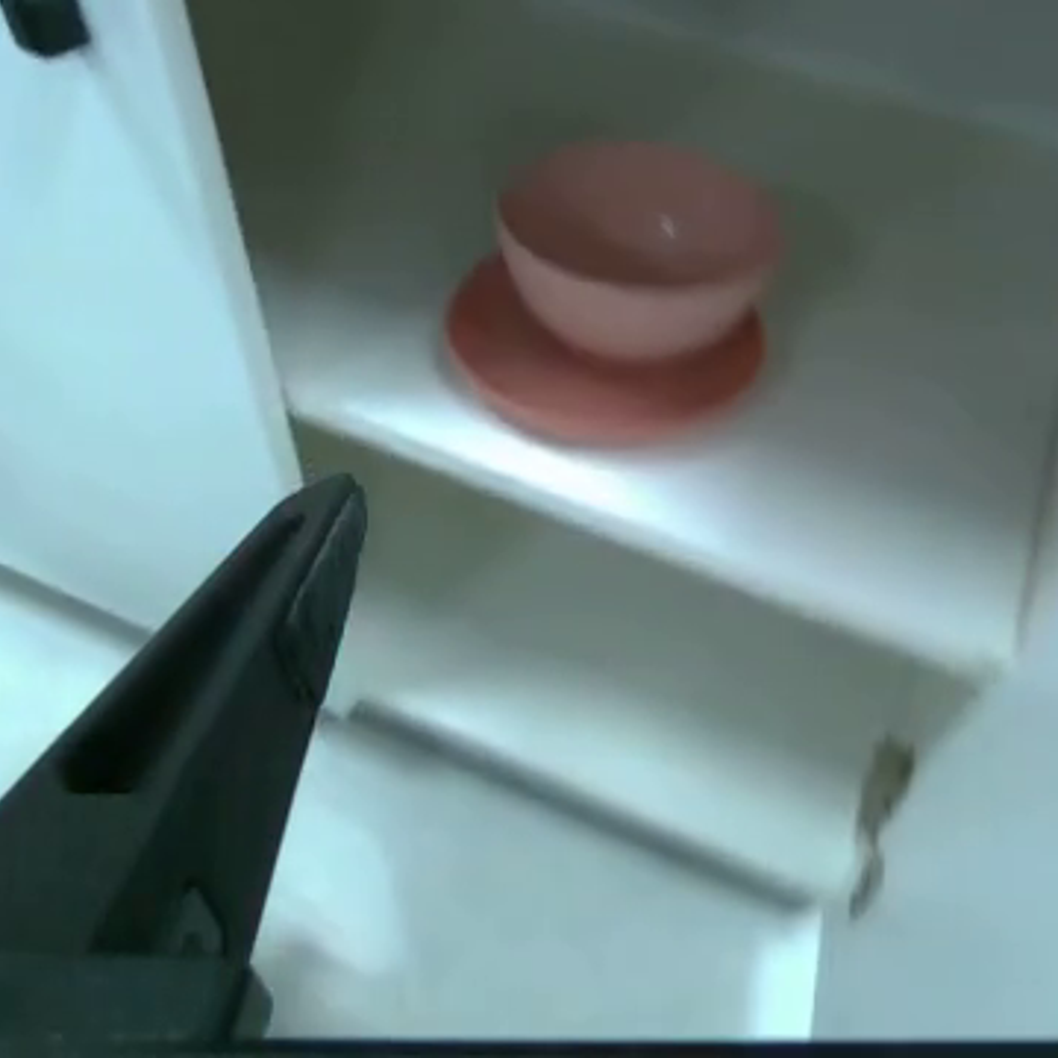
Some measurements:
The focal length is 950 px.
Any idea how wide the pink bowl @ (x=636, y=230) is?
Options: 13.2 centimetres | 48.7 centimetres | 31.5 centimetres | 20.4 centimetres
13.2 centimetres

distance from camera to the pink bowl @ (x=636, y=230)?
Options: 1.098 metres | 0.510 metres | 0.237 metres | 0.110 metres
0.510 metres

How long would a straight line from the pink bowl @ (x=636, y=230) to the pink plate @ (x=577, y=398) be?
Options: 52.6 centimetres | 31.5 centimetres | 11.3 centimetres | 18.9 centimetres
11.3 centimetres

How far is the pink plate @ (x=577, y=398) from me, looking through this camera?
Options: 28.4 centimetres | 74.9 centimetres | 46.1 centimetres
46.1 centimetres

